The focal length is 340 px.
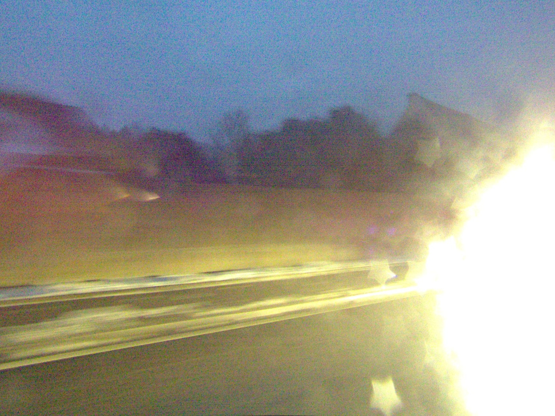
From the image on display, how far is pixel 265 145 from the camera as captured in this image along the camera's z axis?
2113cm

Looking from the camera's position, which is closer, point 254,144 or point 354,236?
point 354,236

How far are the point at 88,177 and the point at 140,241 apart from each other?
1.35 meters

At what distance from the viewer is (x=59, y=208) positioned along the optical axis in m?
5.58

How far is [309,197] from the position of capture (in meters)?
7.99

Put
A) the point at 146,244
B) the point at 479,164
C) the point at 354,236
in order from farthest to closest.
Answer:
the point at 479,164, the point at 354,236, the point at 146,244

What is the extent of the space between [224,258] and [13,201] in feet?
11.8

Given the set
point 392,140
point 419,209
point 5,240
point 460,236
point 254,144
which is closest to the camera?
point 5,240

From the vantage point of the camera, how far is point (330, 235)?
832cm

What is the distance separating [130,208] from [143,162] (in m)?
1.05

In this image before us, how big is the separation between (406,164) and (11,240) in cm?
1540

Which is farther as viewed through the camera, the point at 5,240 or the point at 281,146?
the point at 281,146

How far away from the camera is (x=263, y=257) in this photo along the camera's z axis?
746 centimetres

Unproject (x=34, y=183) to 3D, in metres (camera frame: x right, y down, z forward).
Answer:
(-3.80, -0.37, 5.37)

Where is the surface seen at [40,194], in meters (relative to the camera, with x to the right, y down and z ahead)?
(-3.75, -0.20, 5.44)

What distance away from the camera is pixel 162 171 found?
21.4 feet

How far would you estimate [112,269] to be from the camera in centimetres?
597

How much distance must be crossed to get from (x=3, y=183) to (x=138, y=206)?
1.94 meters

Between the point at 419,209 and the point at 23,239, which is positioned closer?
the point at 23,239

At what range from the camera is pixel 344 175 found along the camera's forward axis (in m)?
9.31

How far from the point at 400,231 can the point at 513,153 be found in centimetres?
2592

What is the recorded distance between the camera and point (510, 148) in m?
29.3

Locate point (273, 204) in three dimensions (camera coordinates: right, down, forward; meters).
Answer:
(-0.09, -0.07, 7.52)
